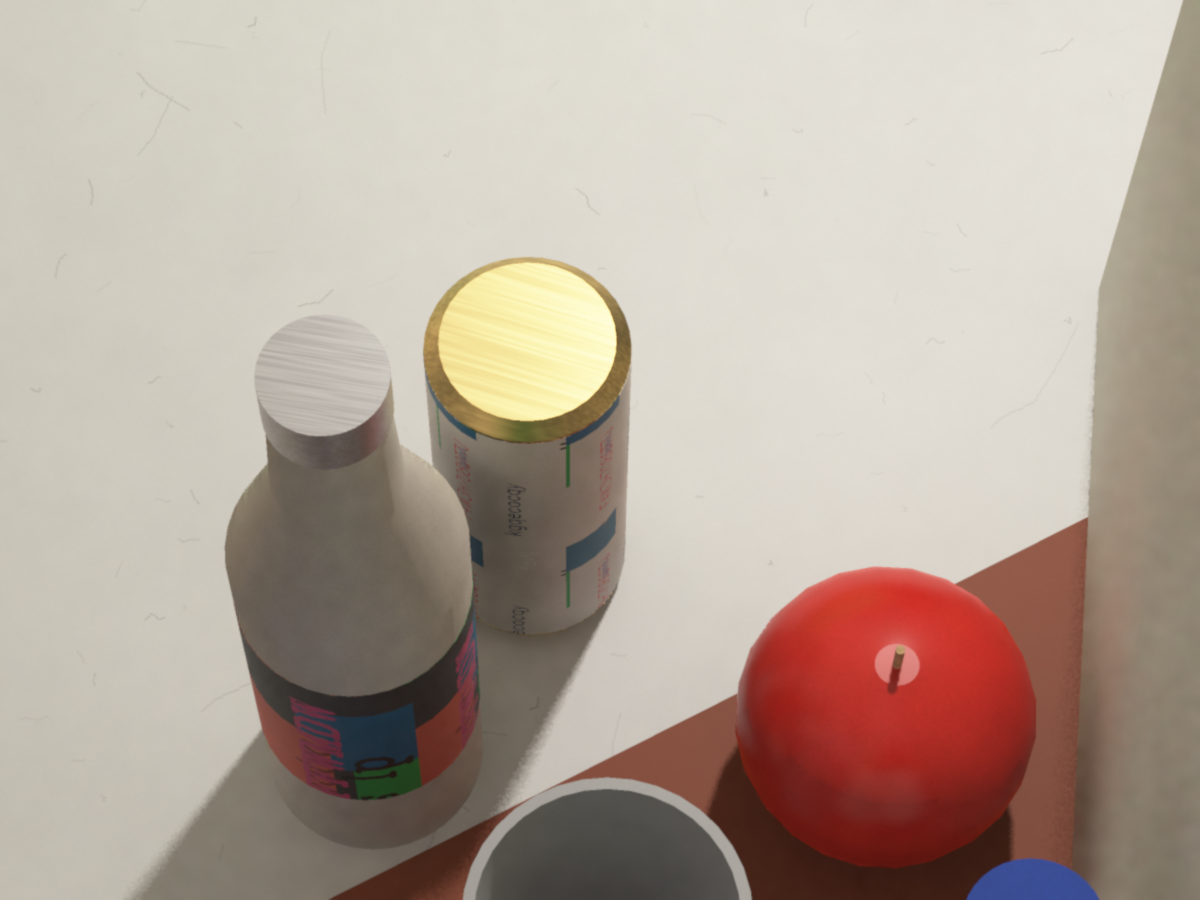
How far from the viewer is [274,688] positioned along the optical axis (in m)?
0.859

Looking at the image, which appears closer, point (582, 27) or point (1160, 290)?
point (1160, 290)

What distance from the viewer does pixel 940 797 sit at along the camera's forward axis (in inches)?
35.09

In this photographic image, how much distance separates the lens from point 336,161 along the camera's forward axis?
104.3 centimetres

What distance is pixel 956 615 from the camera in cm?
90.4

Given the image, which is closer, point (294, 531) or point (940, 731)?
point (294, 531)

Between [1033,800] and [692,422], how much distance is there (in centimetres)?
15.0

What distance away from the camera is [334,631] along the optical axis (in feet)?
2.679

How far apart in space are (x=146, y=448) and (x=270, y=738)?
129mm

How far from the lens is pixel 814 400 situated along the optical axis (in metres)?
1.009

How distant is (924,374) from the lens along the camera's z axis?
101.3cm

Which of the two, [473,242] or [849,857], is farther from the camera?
[473,242]

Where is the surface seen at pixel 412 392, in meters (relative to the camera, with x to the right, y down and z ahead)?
(-0.055, -0.017, 1.010)

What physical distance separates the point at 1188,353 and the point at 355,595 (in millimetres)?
204

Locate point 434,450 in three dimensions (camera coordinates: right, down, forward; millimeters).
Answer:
(-44, 0, 903)

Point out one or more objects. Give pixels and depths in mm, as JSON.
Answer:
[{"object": "bottle", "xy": [354, 598], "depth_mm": 809}]

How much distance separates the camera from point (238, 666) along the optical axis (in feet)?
3.187

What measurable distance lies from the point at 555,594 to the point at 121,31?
246mm
